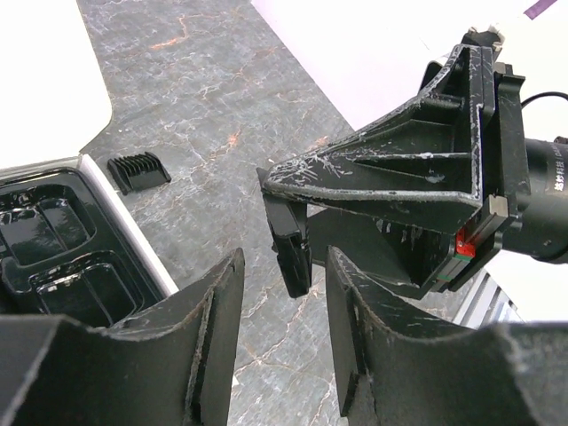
Prompt: Report the depth value at the table seen at (205, 89). No need to be exact. Tell me briefly.
Response: Around 0.47 m.

Prompt: Find the distance between the spot at pixel (173, 47) and the table seen at (205, 89). No need to be exact. Tell me briefly.
Response: It's about 0.08 m.

Prompt: Next, the distance between the spot at pixel (429, 118) and the spot at pixel (21, 71). No need to be exact. Tell me briefly.
Response: Just about 0.27 m.

Prompt: Are the camera and the spot at pixel (262, 159) separated by more than 0.87 m?
Response: no

Prompt: Can you tell me whether the spot at pixel (180, 300) or the spot at pixel (173, 47) is closer to the camera? Tell me briefly.
Response: It looks like the spot at pixel (180, 300) is nearer.

Prompt: Which is farther away in this picture, the spot at pixel (429, 118) or the spot at pixel (306, 323)? Tell me briefly.
Response: The spot at pixel (306, 323) is the farther one.

